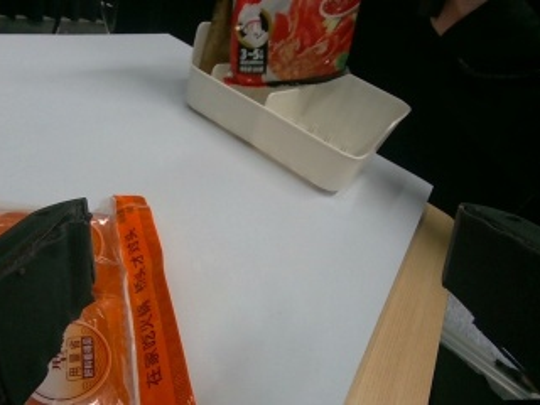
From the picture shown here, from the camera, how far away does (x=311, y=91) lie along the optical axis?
467 millimetres

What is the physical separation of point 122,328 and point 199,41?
33.3cm

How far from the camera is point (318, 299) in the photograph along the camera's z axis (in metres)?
0.269

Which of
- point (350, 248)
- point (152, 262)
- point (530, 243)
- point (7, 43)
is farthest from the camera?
point (7, 43)

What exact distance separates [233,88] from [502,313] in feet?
1.204

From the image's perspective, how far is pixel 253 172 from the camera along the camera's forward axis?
37.2 centimetres

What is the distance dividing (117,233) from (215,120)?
9.06 inches

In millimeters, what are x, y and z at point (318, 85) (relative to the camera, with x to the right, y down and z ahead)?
(60, -150, 475)

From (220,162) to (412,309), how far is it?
21.5 cm

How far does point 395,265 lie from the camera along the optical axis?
1.126 feet

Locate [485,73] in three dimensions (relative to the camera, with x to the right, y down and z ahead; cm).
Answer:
(20.4, -12.3, 36.8)

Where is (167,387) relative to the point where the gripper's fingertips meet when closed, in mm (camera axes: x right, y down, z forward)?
(-42, 72, 39)

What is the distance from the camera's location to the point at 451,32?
1.201 ft

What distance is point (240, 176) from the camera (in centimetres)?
35.7

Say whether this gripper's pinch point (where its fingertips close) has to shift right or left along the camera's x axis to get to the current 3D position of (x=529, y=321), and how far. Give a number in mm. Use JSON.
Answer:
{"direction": "right", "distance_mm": 49}

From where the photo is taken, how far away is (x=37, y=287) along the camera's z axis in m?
0.062

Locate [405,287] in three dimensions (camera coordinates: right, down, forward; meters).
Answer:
(0.117, 0.074, 0.331)

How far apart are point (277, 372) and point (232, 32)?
1.091 feet

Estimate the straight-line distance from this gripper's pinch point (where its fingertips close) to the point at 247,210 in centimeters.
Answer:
20.6

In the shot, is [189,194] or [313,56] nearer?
[189,194]

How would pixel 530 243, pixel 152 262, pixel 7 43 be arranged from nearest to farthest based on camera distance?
1. pixel 530 243
2. pixel 152 262
3. pixel 7 43

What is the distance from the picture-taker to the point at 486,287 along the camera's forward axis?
0.266 feet

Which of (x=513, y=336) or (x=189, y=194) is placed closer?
(x=513, y=336)

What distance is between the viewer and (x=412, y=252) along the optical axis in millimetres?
383

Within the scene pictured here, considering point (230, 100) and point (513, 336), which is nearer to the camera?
point (513, 336)

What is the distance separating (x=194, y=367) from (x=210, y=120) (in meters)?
0.300

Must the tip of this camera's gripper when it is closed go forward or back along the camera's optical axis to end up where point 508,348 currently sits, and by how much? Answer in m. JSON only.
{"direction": "back", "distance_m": 0.038}
